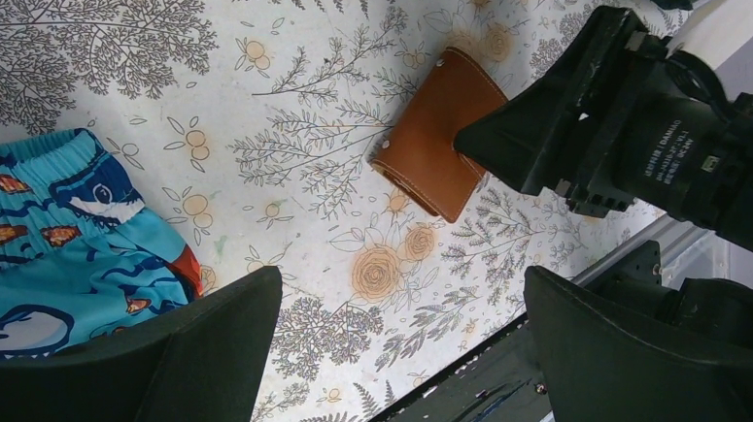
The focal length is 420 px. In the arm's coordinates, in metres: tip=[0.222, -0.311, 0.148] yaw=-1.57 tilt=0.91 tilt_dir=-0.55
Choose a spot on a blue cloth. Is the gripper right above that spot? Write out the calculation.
Blue cloth: at (88, 248)
Where the gripper would land: (283, 221)
Error right in the picture ≈ -0.098 m
Error up in the picture ≈ -0.003 m
Picture right, in the arm's axes = (cos(yaw), sin(yaw)) = (cos(-1.57), sin(-1.57)) = (0.001, -1.000)
Picture up, in the arm's axes = (-sin(yaw), cos(yaw)) = (1.000, 0.001)
Move = error right · picture right + error up · picture up = -0.098 · (0.001, -1.000) + (-0.003) · (1.000, 0.001) = (-0.003, 0.098) m
Target = tip + move = (0.222, -0.311) + (-0.003, 0.098) = (0.219, -0.213) m
Length of the move = √((-0.003)² + 0.098²) = 0.098 m
Lined up (within 0.02 m)? 0.098 ≥ 0.02, so no
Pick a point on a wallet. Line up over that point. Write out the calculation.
Wallet: at (458, 96)
Where the gripper would land: (283, 221)
Error right in the picture ≈ 0.120 m
Error up in the picture ≈ 0.084 m
Picture right, in the arm's axes = (cos(yaw), sin(yaw)) = (cos(-1.57), sin(-1.57)) = (0.001, -1.000)
Picture up, in the arm's axes = (-sin(yaw), cos(yaw)) = (1.000, 0.001)
Move = error right · picture right + error up · picture up = 0.120 · (0.001, -1.000) + 0.084 · (1.000, 0.001) = (0.084, -0.120) m
Target = tip + move = (0.222, -0.311) + (0.084, -0.120) = (0.306, -0.431) m
Length of the move = √(0.084² + (-0.120)²) = 0.146 m
Lined up to begin with (within 0.02 m)? 0.146 ≥ 0.02, so no
